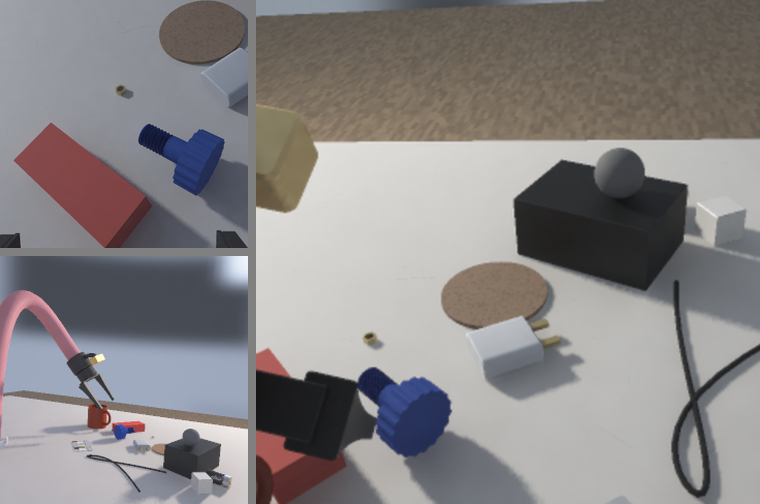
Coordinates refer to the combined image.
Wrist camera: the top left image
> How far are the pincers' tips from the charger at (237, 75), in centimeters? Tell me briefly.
19.0 cm from the fingertips.
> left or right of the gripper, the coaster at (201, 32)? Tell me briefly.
Right.
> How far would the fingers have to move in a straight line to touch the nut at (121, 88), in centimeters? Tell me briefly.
About 19.5 cm from the nut at (121, 88).
